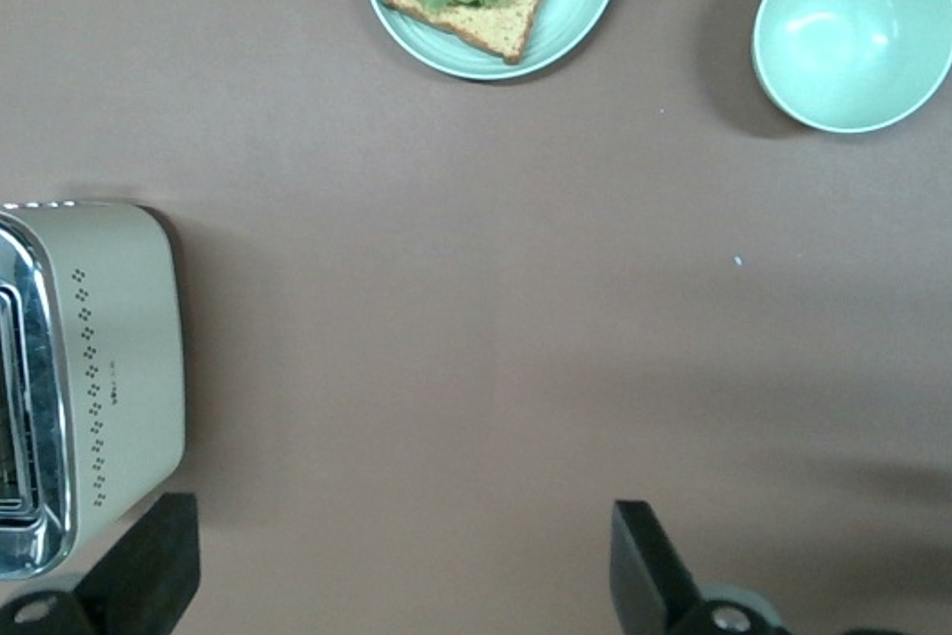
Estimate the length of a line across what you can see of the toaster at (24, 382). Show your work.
Actual size: about 25.8 cm
Opposite edges: (24, 204), (24, 577)
Size in pixels = 577 - 204 = 373 px
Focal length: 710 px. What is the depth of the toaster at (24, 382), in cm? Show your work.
Depth = focal length * actual size / size in pixels = 710 * 25.8 / 373 = 49.1 cm
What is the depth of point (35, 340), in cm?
45.0
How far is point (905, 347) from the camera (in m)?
0.55
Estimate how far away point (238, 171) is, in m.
0.60
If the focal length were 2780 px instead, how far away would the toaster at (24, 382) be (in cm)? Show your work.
Depth = focal length * actual size / size in pixels = 2780 * 25.8 / 373 = 192.3 cm
